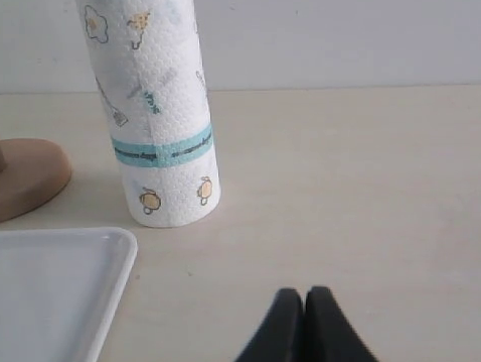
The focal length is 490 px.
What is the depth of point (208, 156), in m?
0.419
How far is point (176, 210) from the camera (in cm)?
42.0
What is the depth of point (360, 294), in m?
0.361
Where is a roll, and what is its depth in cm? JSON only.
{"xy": [153, 91], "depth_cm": 36.2}
